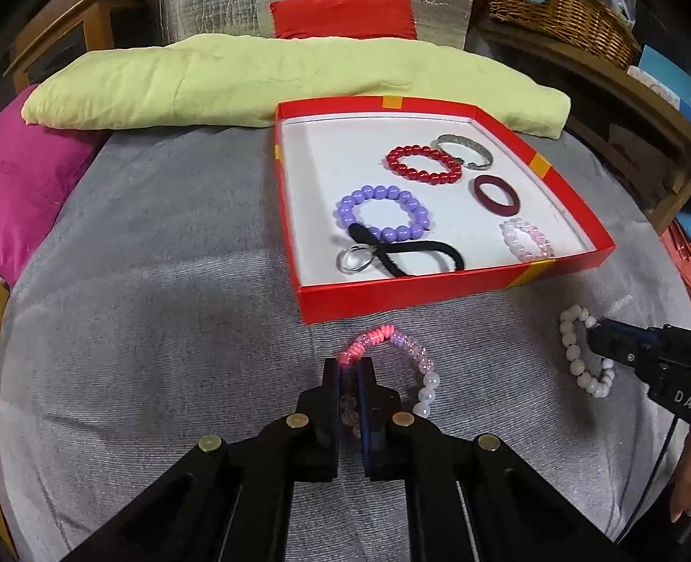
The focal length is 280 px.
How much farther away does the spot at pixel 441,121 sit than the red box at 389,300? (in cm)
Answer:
16.7 centimeters
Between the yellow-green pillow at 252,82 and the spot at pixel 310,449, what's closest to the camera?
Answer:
The spot at pixel 310,449
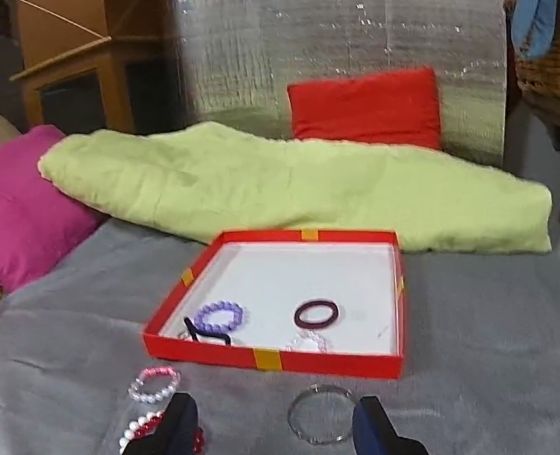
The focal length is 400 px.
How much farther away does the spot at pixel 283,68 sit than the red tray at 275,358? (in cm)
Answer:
75.2 centimeters
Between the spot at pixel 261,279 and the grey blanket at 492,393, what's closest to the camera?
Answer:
The grey blanket at 492,393
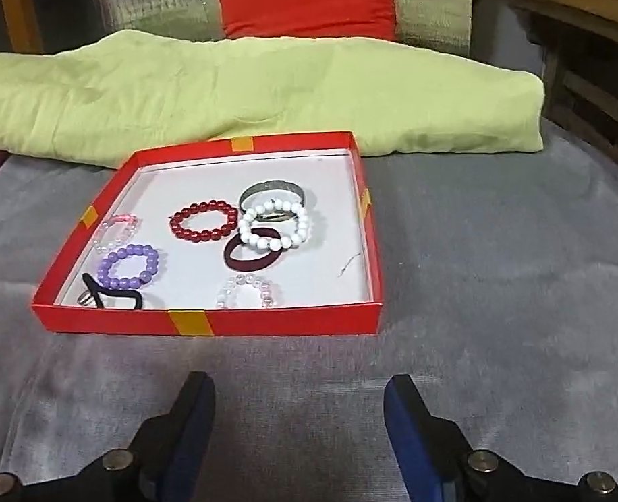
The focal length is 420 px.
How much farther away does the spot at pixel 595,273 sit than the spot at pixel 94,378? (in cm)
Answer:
5.7 centimeters
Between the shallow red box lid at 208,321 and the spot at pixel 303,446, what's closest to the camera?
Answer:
The spot at pixel 303,446
